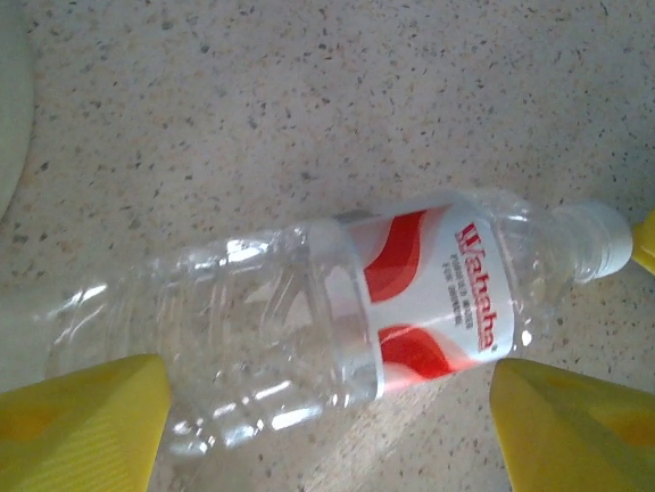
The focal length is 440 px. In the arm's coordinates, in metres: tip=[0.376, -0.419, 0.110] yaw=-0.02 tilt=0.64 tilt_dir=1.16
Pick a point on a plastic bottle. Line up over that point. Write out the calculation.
Plastic bottle: at (278, 327)
Going straight down, the gripper lands at: (292, 348)
Offset right in the picture ≈ -0.004 m
Offset up in the picture ≈ 0.006 m
Picture right, in the arm's axes = (cos(yaw), sin(yaw)) = (cos(-0.02), sin(-0.02)) = (1.000, -0.020)
Picture up, in the arm's axes = (-sin(yaw), cos(yaw)) = (0.020, 1.000)
Move = offset right × picture right + offset up × picture up = -0.004 × (1.000, -0.020) + 0.006 × (0.020, 1.000) = (-0.004, 0.006) m
New position = tip + move = (0.376, -0.419) + (-0.004, 0.006) = (0.372, -0.413) m
Distance to move = √((-0.004)² + 0.006²) = 0.007 m
Lined up before the move (within 0.02 m)? 0.007 < 0.02, so yes
